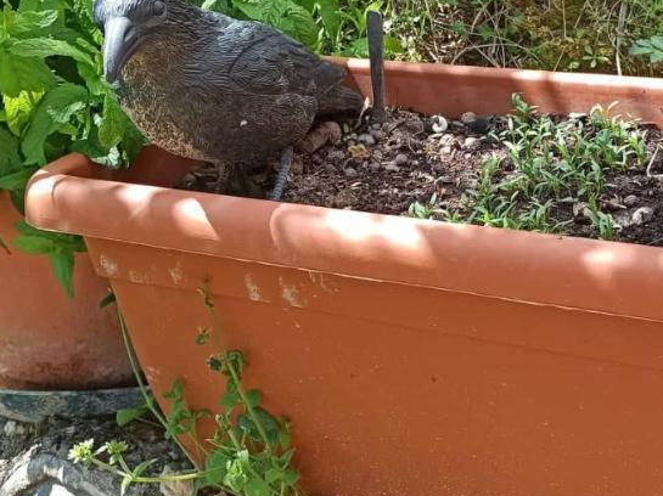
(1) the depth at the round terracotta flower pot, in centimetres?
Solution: 99.0 centimeters
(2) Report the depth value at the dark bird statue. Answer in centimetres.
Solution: 86.2 centimeters
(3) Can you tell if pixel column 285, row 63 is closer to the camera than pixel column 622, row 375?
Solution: no
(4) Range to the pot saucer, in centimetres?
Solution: 100.9 centimeters
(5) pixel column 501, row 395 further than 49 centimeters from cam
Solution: yes
